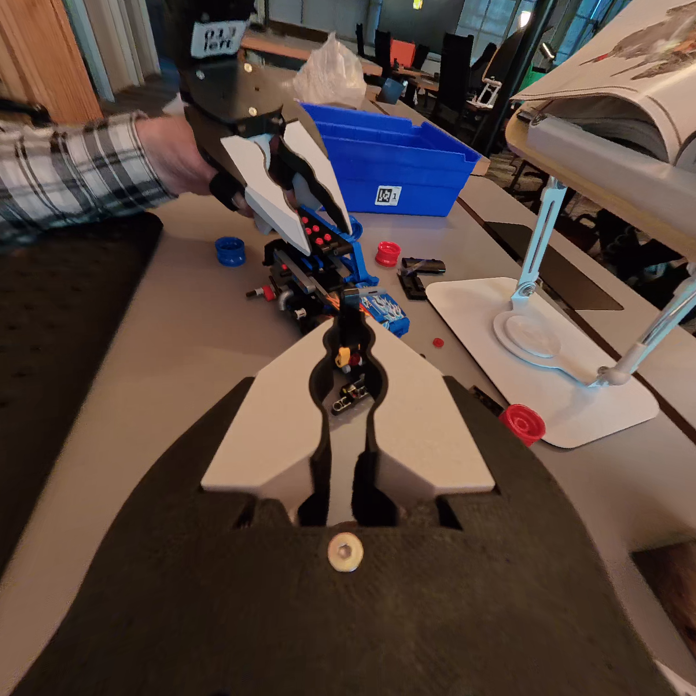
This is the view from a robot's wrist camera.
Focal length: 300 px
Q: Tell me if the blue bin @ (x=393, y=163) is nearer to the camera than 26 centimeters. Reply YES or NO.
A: NO
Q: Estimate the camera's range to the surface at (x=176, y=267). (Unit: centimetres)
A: It's roughly 32 centimeters from the lens.
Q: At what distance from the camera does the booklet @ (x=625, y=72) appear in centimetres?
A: Its depth is about 19 centimeters.
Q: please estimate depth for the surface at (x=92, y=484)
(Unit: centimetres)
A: It's roughly 17 centimeters from the lens.
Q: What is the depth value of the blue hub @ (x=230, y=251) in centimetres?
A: I'd estimate 33 centimeters.
